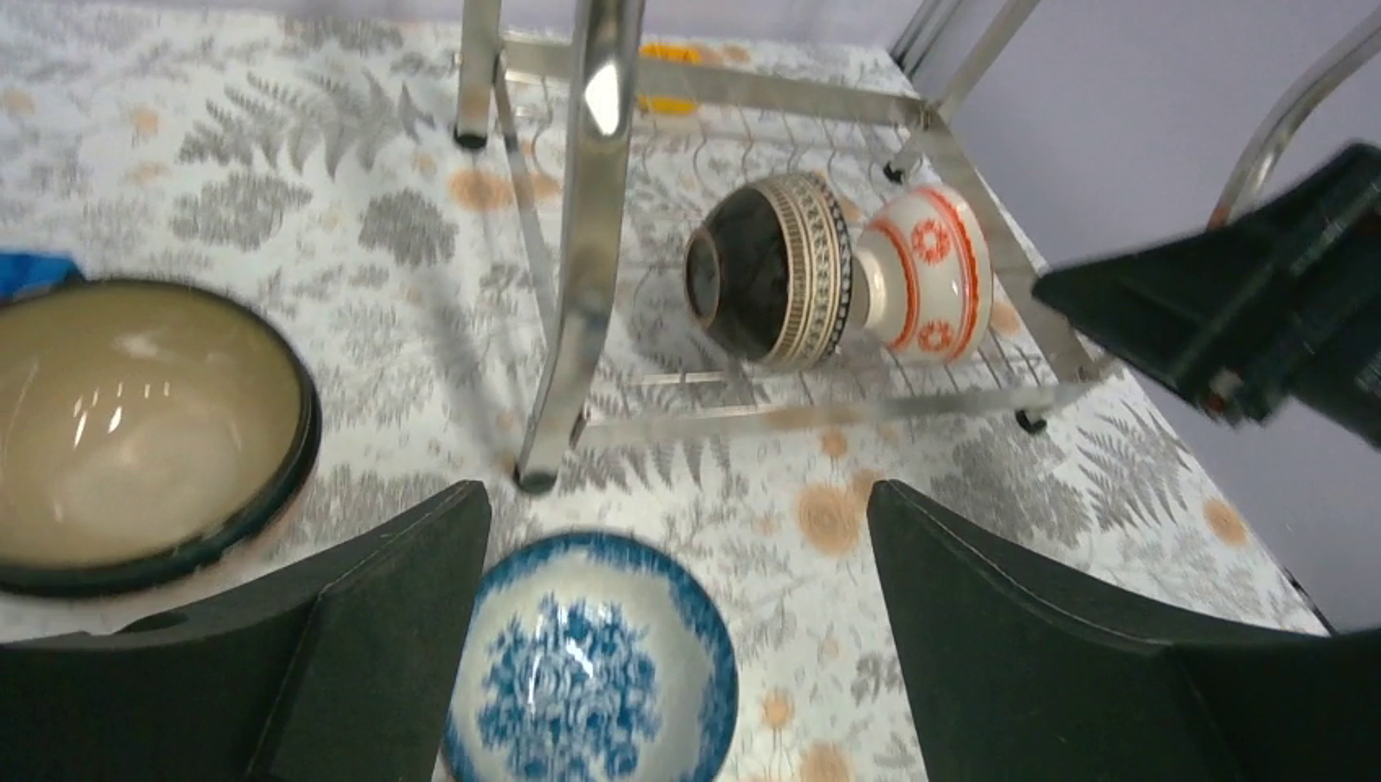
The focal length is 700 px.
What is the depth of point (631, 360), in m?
0.442
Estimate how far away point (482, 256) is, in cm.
44.4
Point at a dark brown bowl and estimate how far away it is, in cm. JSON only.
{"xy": [160, 432], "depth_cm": 29.5}
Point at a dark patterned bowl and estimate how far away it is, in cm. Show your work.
Pixel: (769, 256)
Edges: (768, 178), (768, 367)
Span in the image = 367 − 178 = 189 px
Real span ≈ 9.8 cm
Distance from the camera = focal length × real span / span in the image = 700 × 9.8 / 189 = 36.3 cm
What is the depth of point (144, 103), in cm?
41.8
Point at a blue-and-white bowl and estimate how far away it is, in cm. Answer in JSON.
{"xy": [596, 683], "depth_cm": 31.1}
